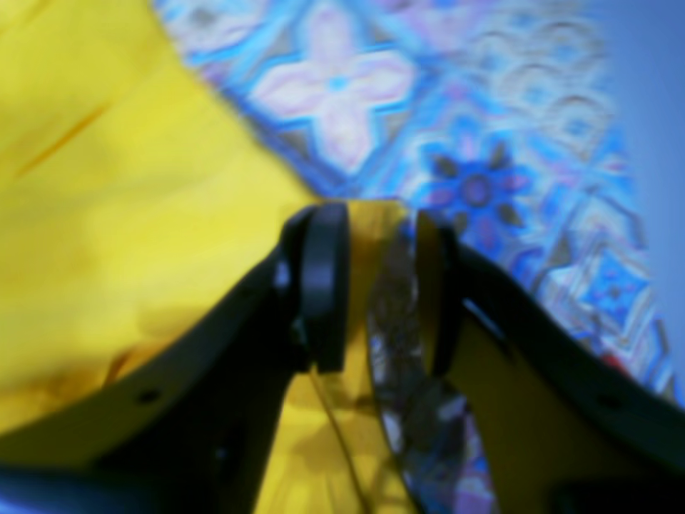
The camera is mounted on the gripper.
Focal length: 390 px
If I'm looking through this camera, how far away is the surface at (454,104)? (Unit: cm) 20.0
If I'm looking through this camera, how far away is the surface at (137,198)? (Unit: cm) 18.7
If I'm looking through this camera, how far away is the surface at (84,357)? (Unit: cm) 16.7
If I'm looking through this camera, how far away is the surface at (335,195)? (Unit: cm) 19.6
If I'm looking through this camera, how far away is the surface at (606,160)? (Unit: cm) 19.8
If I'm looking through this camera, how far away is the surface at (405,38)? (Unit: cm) 20.3
